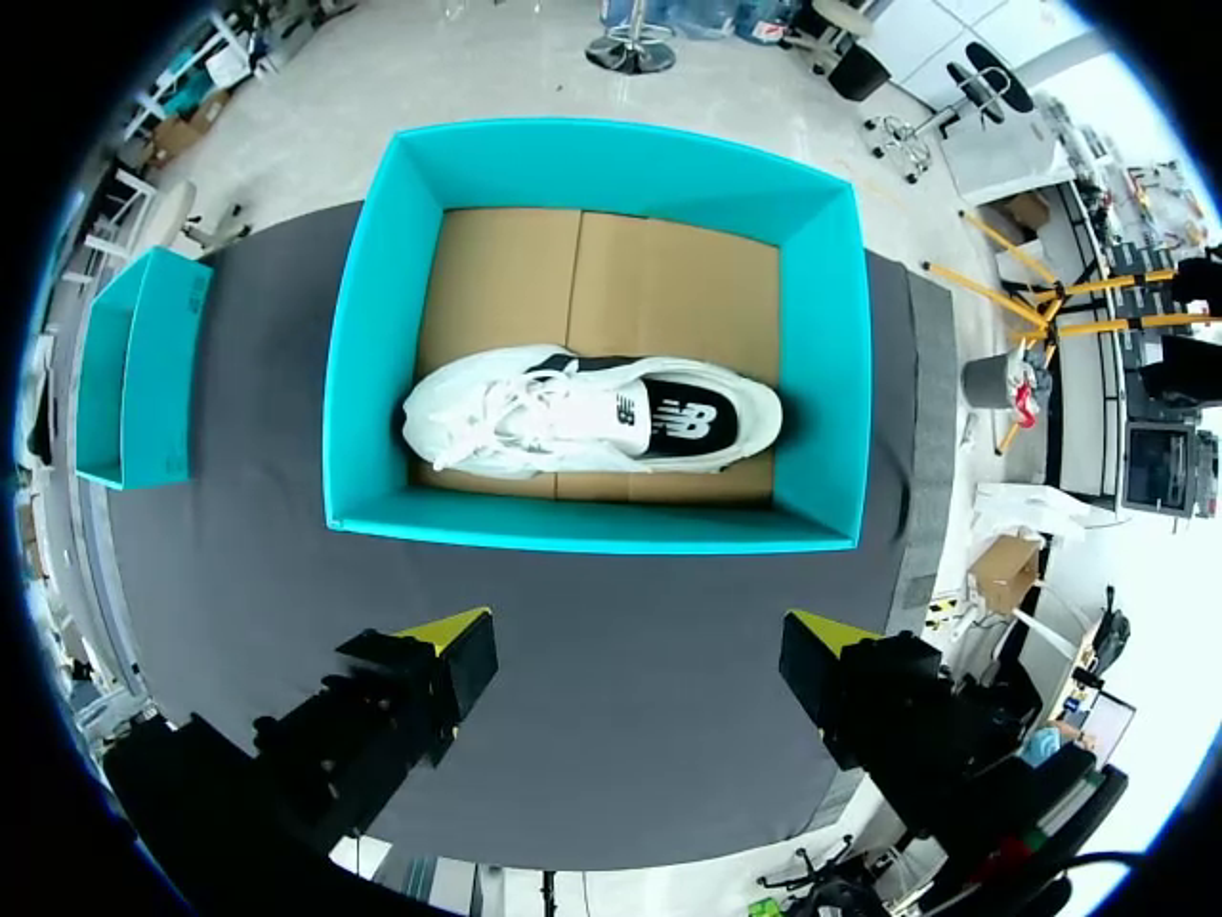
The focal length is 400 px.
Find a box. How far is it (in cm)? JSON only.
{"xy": [631, 170], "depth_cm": 26.3}
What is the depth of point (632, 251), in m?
0.34
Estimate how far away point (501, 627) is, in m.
0.36
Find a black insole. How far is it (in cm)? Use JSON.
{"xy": [694, 419], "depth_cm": 31.8}
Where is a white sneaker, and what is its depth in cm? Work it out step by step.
Location: (516, 411)
Endpoints: (590, 358), (594, 470)
Size in the image = sqrt((594 - 590)^2 + (470 - 358)^2) = 112 px
Real size ≈ 7.9 cm
Depth = focal length * real size / size in the image = 400 * 7.9 / 112 = 28.2 cm
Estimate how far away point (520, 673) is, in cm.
37.1
